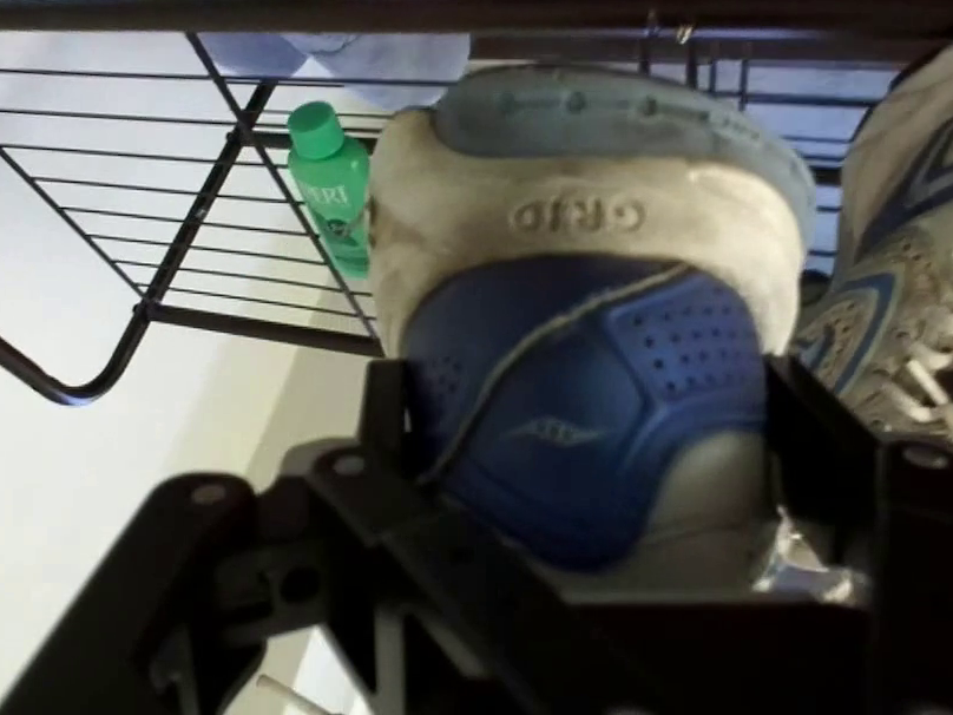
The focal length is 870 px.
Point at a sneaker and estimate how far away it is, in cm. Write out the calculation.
Position in the image: (590, 205)
Opposite edges: (375, 298), (762, 354)
Apparent size = sqrt((762 - 375)^2 + (354 - 298)^2) = 391 px
Physical size ≈ 6.8 cm
Distance from the camera = focal length * physical size / apparent size = 870 * 6.8 / 391 = 15.1 cm
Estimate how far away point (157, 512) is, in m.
0.11
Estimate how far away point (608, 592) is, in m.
0.13
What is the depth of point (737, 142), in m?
0.15
